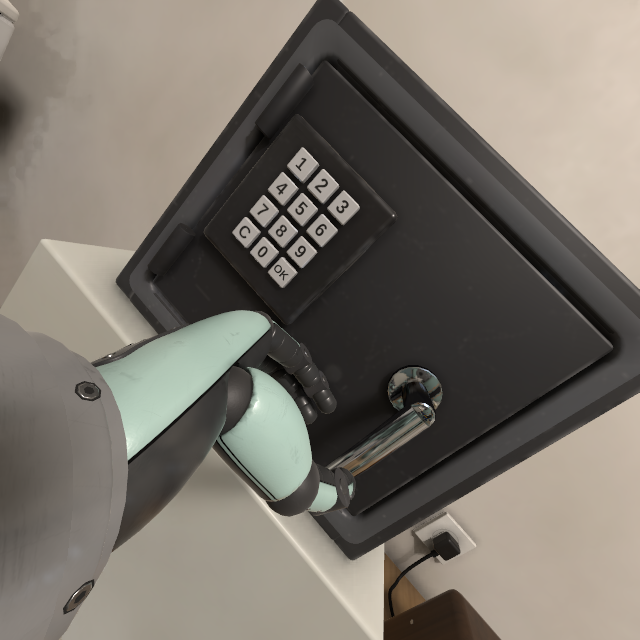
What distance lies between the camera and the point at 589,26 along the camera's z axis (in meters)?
0.41

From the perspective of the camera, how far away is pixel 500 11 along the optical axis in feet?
1.41

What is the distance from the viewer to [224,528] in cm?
23.2

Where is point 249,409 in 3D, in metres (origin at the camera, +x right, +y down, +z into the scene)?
(-0.022, 0.028, 0.083)

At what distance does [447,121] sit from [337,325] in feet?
0.53

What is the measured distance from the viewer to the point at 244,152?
220 millimetres

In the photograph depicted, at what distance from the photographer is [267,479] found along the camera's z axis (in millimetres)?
89

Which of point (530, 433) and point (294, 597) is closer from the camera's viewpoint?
point (530, 433)

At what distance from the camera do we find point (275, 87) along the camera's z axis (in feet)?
0.67

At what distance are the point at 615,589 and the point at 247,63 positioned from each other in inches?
47.59

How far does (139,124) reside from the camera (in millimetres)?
607

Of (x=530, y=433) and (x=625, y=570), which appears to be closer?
(x=530, y=433)

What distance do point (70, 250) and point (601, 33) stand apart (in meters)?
0.77

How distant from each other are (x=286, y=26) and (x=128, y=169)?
44.9 centimetres

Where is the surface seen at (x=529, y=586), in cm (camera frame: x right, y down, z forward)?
(40.9, 52.1, 52.8)

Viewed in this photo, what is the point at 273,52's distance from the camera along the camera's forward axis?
1.703ft

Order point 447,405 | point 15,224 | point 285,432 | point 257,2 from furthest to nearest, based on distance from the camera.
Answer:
point 15,224 > point 257,2 > point 447,405 > point 285,432

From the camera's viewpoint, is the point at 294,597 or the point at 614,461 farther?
the point at 614,461

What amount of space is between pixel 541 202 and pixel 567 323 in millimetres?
82

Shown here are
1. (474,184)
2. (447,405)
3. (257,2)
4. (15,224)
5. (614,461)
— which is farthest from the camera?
(15,224)

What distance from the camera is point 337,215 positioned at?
195 millimetres

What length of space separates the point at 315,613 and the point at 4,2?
99.4 centimetres

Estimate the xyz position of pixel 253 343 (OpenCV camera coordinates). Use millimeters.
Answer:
(-26, 9, 106)
